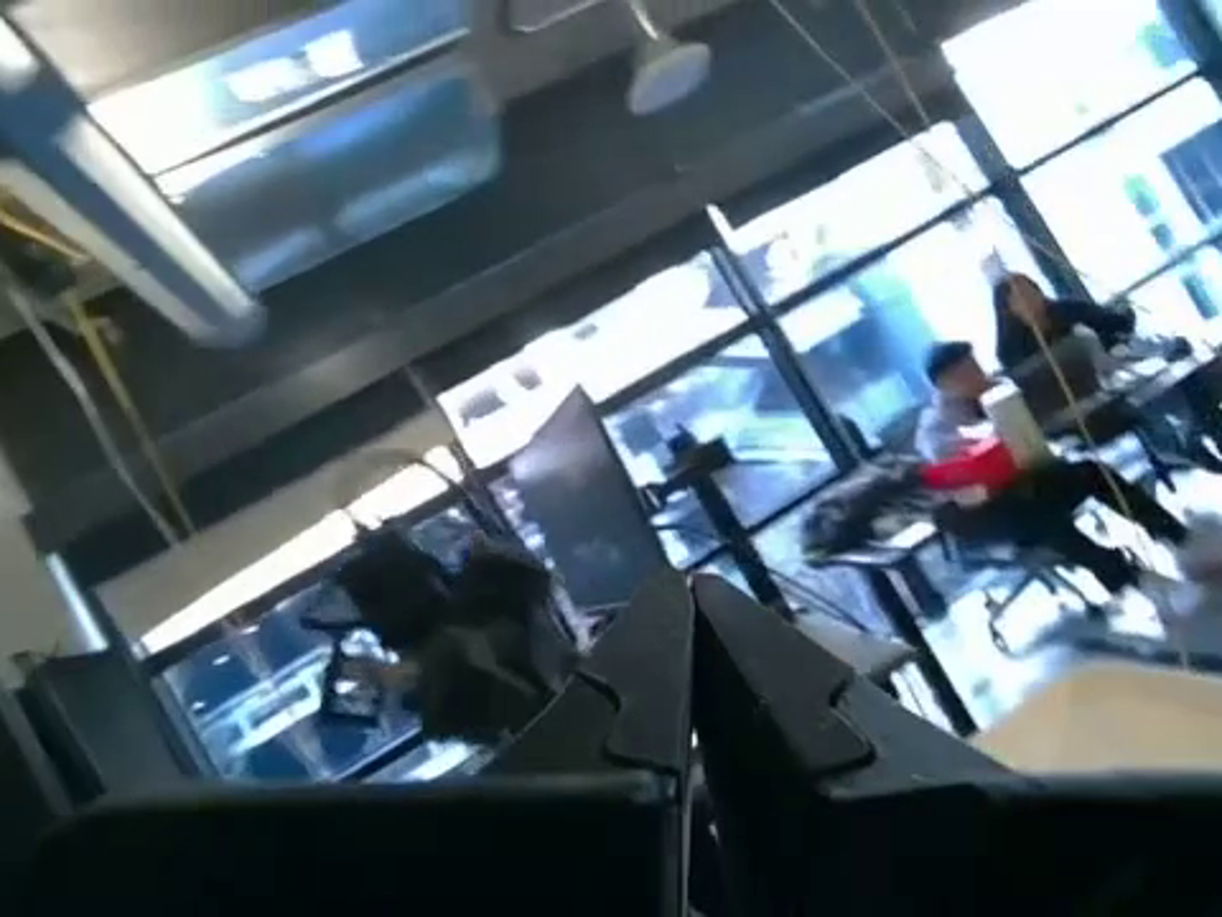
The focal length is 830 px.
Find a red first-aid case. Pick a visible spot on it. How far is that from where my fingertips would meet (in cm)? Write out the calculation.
Where the fingertips would meet: at (704, 595), depth ≈ 10.9 cm
Red first-aid case: at (981, 467), depth ≈ 258.3 cm
Ahead = object depth - fingertip depth = 258.3 - 10.9 = 247.4 cm
Right of the fingertips ≈ 110.5 cm
Down from the fingertips ≈ 2.2 cm
Distance = sqrt(ahead^2 + right^2 + down^2) = sqrt(247.4^2 + 110.5^2 + 2.2^2) = 271.0 cm
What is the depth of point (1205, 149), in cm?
395.3
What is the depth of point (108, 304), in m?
3.357
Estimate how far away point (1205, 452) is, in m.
3.111
